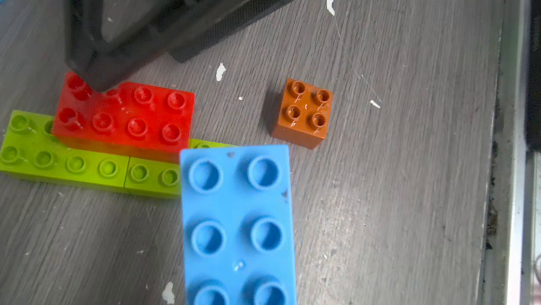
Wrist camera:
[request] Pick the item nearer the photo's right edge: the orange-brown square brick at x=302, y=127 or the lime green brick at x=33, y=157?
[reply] The orange-brown square brick.
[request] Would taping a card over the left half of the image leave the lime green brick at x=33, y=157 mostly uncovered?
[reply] No.
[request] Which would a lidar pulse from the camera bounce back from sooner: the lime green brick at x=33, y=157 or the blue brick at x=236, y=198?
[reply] The blue brick.
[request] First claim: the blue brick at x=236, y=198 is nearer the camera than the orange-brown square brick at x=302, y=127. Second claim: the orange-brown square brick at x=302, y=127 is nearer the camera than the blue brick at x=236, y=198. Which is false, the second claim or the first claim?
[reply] The second claim.
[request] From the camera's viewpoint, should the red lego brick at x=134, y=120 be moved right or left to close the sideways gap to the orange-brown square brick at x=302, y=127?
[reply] Right.
